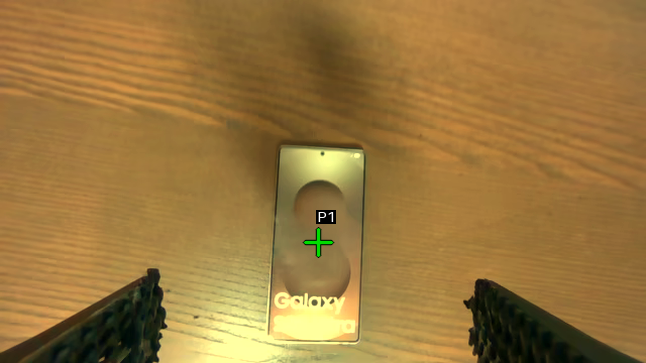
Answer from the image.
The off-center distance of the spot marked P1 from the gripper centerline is 0.006 meters to the left.
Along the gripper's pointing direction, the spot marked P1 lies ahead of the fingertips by 0.157 meters.
